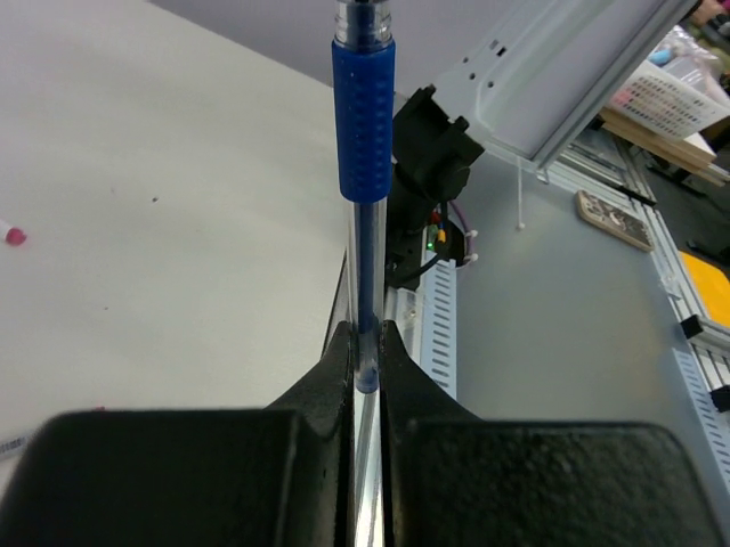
**Question:** How far off is the surface at x=315, y=234 from whoever took this picture, in cm? Round it.
**Answer:** 47 centimeters

**Question:** I need to know if the surface at x=351, y=122 is closer than 3 centimeters to the camera. (Y/N)
**Answer:** N

**Question:** Give me the depth of the surface at x=696, y=441. Give it in cm. Round it.
**Answer:** 51 centimeters

**Question:** I want to know how far the surface at x=394, y=360 is from the camera. Give it in cm. Round it.
**Answer:** 11 centimeters

**Question:** Identify the one closer to the camera: the surface at x=400, y=311 or the surface at x=483, y=25.
**Answer:** the surface at x=400, y=311

**Question:** In this photo, does the surface at x=39, y=179 lie less than 22 centimeters from the point the shot was taken from? (Y/N)
**Answer:** N

**Question:** Can you measure the surface at x=696, y=441 to the surface at x=39, y=179, in cm? Round it.
**Answer:** 72 centimeters

